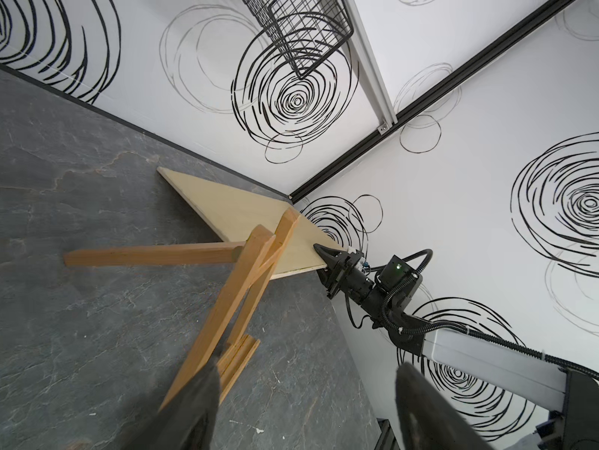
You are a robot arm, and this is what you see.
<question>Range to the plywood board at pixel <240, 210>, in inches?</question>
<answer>18.9</answer>
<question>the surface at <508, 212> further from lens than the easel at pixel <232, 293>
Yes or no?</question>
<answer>yes</answer>
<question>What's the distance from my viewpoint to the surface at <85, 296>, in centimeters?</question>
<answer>29.5</answer>
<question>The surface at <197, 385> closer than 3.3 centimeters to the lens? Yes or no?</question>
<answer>no</answer>
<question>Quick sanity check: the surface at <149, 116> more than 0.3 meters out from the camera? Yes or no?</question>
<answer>yes</answer>
